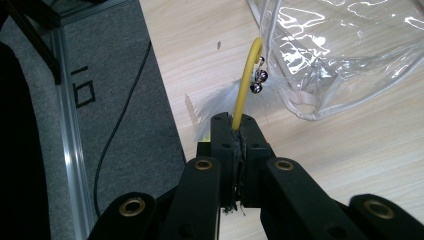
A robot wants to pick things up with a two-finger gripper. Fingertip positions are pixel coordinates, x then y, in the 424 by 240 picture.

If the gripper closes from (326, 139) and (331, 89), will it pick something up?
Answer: Yes

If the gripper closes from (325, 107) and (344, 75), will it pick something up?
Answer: No

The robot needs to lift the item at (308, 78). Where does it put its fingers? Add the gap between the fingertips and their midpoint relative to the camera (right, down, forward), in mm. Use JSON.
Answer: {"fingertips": [[334, 127], [361, 84]], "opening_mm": 56, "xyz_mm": [143, -15, 227]}

